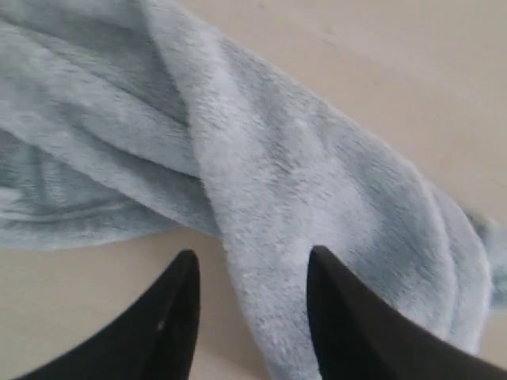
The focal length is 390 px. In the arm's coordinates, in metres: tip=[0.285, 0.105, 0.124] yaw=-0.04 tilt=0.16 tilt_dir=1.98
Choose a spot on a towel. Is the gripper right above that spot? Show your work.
Towel: pixel (301, 191)
Spot straight below the gripper: (260, 203)
Gap right in the picture: about 0.022 m
Gap up in the picture: about 0.006 m
Picture right, in the arm's axes = (cos(yaw), sin(yaw)) = (cos(-0.04), sin(-0.04)) = (0.999, -0.040)
Picture up, in the arm's axes = (-sin(yaw), cos(yaw)) = (0.040, 0.999)
Move = gap right * picture right + gap up * picture up = 0.022 * (0.999, -0.040) + 0.006 * (0.040, 0.999) = (0.022, 0.005) m
New position = tip + move = (0.285, 0.105) + (0.022, 0.005) = (0.307, 0.110) m
Length of the move = sqrt(0.022^2 + 0.005^2) = 0.023 m
Lined up (within 0.02 m)? 0.023 >= 0.02, so no
